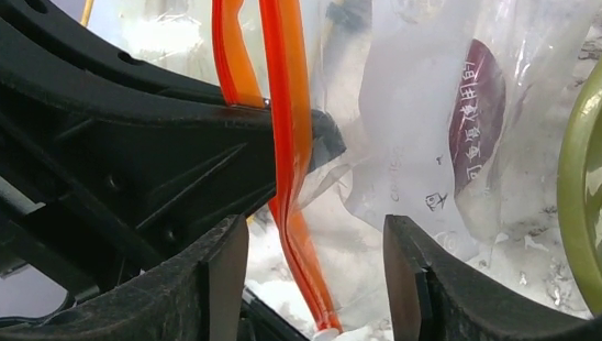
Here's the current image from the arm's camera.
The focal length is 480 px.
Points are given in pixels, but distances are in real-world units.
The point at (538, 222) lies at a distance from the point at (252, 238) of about 303 mm.
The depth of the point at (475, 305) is 76 mm.
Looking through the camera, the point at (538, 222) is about 310 mm away.
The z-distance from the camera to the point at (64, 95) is 139 mm.
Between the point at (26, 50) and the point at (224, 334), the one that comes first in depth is the point at (224, 334).
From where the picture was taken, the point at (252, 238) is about 523 mm away.
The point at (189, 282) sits 94 mm from the camera.
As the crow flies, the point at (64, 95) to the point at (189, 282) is 77 mm.
